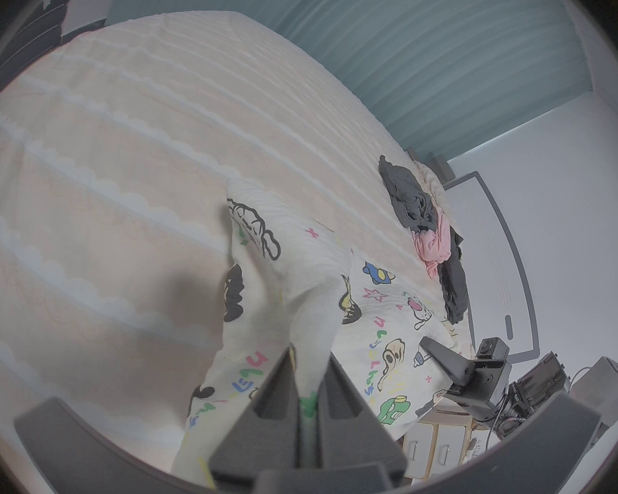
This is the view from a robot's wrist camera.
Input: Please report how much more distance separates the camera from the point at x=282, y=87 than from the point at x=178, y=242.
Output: roughly 21.1 cm
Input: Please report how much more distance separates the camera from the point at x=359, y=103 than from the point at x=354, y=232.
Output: roughly 53.9 cm
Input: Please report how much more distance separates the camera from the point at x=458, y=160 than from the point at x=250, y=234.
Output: roughly 126.8 cm
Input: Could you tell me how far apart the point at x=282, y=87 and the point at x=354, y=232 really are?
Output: roughly 36.0 cm
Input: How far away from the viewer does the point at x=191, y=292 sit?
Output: roughly 11.6 cm
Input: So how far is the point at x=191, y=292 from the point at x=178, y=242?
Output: roughly 3.9 cm
